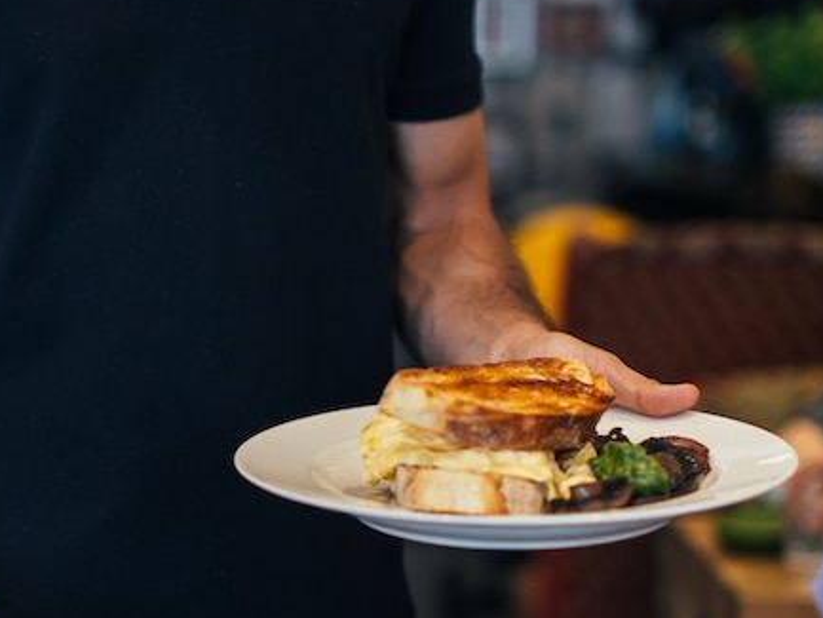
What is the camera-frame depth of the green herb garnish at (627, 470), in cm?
117.8
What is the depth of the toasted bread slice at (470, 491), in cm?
116.4
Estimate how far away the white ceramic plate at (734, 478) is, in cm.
118.6
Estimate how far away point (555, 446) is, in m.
1.191
